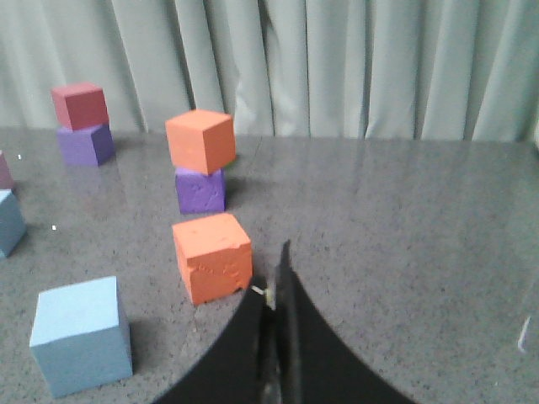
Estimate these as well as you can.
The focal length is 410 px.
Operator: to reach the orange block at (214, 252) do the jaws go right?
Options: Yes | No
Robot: No
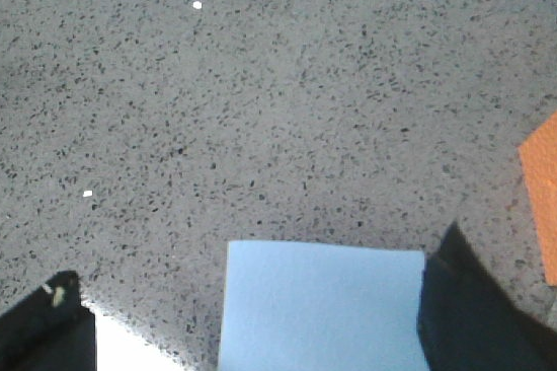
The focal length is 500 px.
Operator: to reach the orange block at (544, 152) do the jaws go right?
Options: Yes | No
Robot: Yes
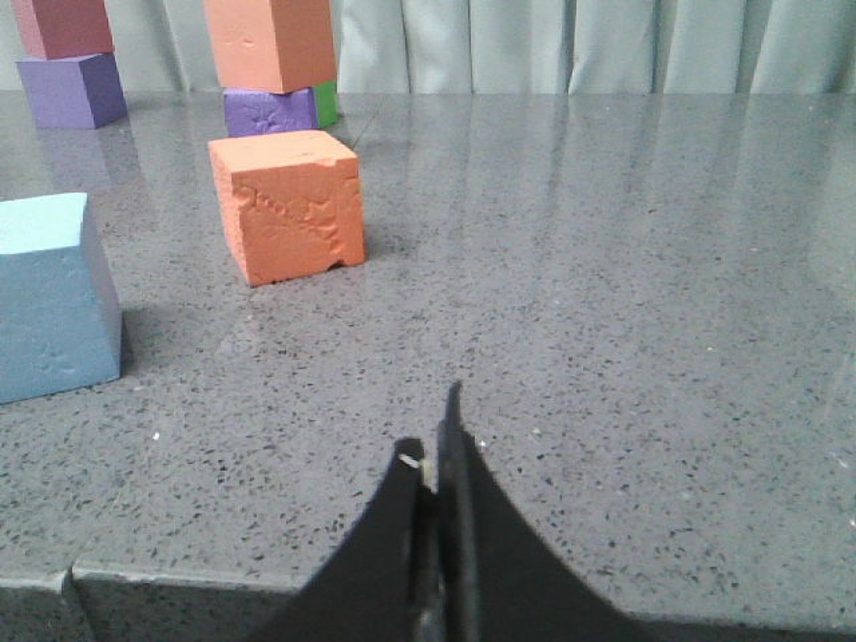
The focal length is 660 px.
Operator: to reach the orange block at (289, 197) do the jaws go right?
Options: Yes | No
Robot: No
